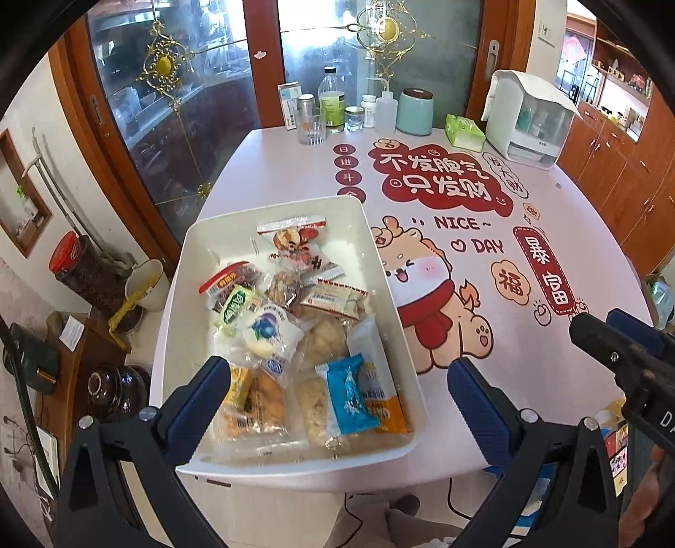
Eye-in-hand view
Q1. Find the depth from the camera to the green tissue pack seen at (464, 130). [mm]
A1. approx. 573 millimeters

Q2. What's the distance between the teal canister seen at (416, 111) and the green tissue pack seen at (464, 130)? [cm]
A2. approx. 14.9 centimeters

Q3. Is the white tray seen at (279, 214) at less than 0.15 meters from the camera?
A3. no

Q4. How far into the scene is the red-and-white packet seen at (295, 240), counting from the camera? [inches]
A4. approx. 12.8 inches

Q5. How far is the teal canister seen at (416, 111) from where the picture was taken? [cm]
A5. approx. 58.3 centimeters

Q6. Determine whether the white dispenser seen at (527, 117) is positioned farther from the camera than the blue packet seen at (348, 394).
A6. yes

